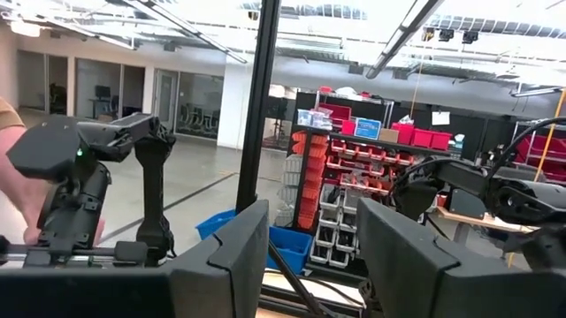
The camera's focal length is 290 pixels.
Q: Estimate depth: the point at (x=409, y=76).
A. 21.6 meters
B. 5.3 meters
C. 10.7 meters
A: B. 5.3 meters
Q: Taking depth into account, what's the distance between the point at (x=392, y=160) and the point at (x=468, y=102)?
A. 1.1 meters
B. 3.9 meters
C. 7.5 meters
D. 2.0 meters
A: B. 3.9 meters
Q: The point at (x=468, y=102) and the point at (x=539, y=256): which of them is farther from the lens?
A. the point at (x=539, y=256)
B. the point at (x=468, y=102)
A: B. the point at (x=468, y=102)
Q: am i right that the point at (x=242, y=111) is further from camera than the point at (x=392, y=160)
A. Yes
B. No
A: A. Yes
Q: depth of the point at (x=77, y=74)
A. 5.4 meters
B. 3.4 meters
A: A. 5.4 meters
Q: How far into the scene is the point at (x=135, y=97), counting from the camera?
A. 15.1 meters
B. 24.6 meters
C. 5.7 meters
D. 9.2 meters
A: C. 5.7 meters
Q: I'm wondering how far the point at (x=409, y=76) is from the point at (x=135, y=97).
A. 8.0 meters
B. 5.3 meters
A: B. 5.3 meters
